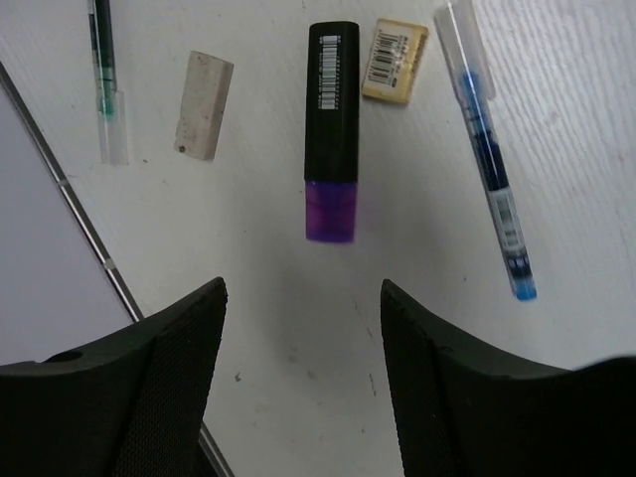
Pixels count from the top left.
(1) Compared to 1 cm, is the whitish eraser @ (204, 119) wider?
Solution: Yes.
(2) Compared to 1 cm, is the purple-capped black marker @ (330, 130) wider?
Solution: Yes.
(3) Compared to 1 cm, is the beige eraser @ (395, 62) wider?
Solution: Yes.
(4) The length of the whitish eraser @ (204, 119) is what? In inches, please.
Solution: ~2.1 in.
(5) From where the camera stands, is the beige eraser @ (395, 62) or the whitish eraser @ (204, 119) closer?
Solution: The beige eraser.
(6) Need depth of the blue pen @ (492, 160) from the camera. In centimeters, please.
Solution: ~17.4 cm.
